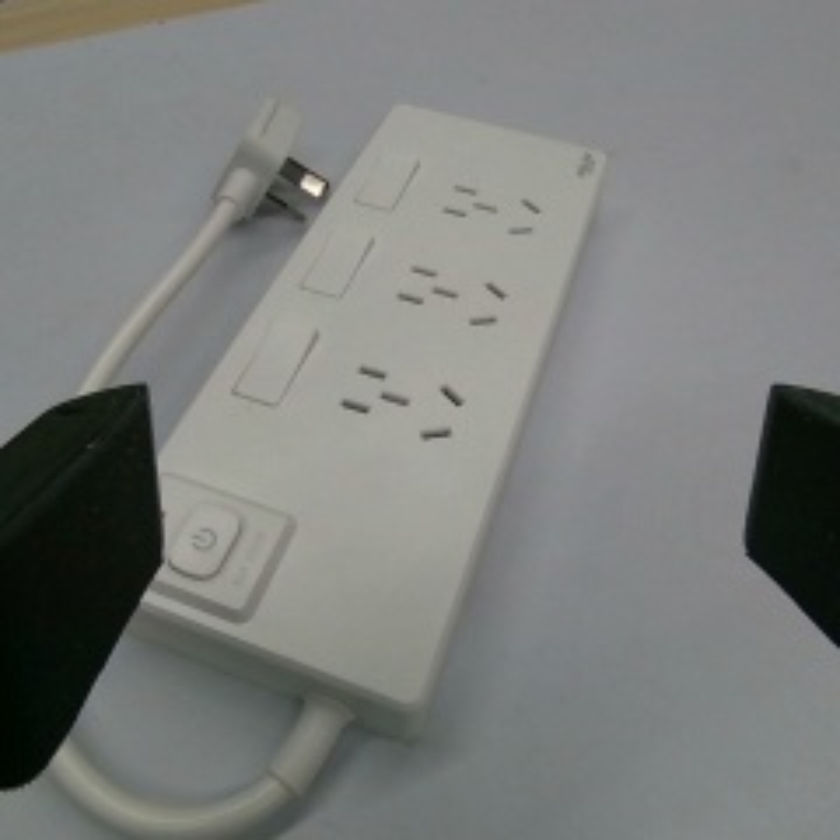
<question>What's the minimum gripper opening that fits around the power strip, in centimetres? Use a full sentence.</question>
<answer>The span of the power strip from edge to edge is 8.4 cm.</answer>
<question>which one closer to camera, the power strip or the plug? Use a full sentence.</question>
<answer>The power strip and the plug differ in depth, and the closer of them is the power strip.</answer>
